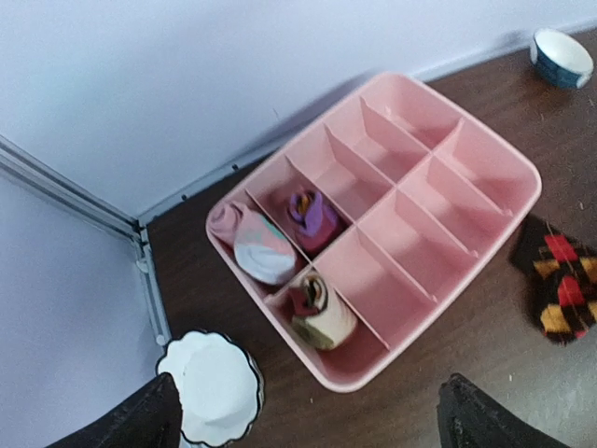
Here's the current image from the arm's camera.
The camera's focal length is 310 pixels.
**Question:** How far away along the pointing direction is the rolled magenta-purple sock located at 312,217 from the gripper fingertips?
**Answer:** approx. 20.9cm

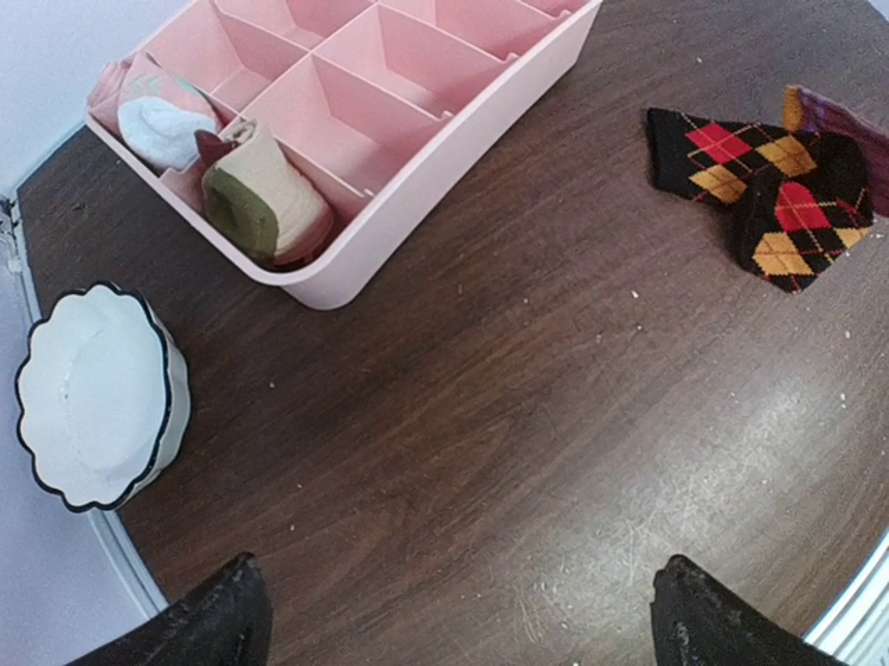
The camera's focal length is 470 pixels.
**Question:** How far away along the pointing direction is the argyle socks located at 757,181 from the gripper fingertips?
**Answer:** approx. 23.8cm

